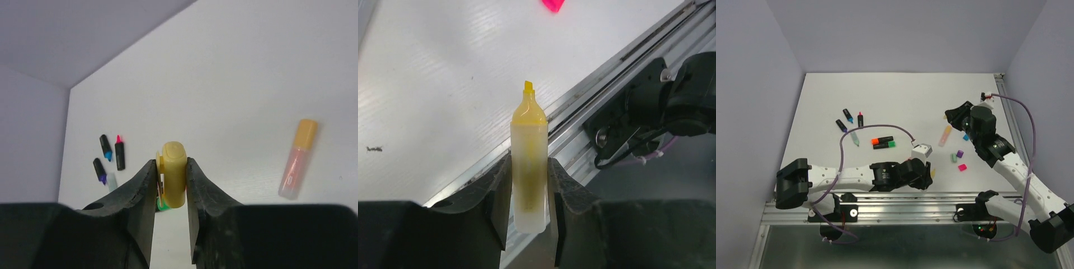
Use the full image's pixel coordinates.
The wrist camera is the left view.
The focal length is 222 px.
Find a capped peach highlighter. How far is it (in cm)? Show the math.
Pixel: (298, 159)
Opposite edges: (287, 198), (311, 119)
Span in the image = √((311 − 287)² + (198 − 119)²) = 83 px
Physical span ≈ 11.5 cm
Distance = focal length × physical span / span in the image = 222 × 11.5 / 83 = 30.8 cm
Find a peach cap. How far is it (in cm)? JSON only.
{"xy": [306, 132], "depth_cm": 30.6}
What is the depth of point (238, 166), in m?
0.376
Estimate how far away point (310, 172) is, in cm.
30.6
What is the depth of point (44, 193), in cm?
74.7
